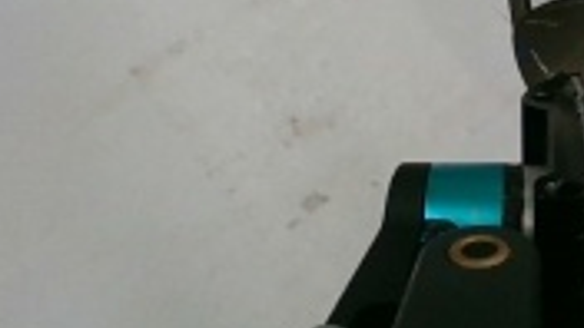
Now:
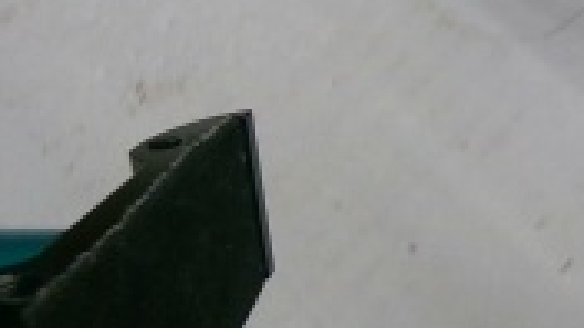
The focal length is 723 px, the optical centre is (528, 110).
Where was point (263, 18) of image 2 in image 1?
[406, 66]
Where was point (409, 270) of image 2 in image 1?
hidden
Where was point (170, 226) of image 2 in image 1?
on the gripper
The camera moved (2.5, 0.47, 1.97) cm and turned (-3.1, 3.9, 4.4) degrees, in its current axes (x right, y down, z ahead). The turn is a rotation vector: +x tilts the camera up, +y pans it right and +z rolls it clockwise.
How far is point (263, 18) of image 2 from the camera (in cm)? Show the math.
Same point in image 1: (406, 66)
Lens distortion: small
With the camera's turn undone = (406, 66) rotated by (3.1, -3.9, -4.4) degrees = (349, 37)
Shift in x = 349 − 263 = 86 px
Pixels from centre = 349 − 528 = -179 px
Depth = (focal length × move right − pixels from centre × move ahead) ÷ shift = (723 × 2.5 − (-179) × 1.97) ÷ 86 = (1807.5 − (-352.63)) ÷ 86 = 2160.13 ÷ 86 = 25.1 cm
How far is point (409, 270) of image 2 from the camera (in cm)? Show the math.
Same point in image 1: hidden, so can't triangulate
Depth ≈ 20.3 cm
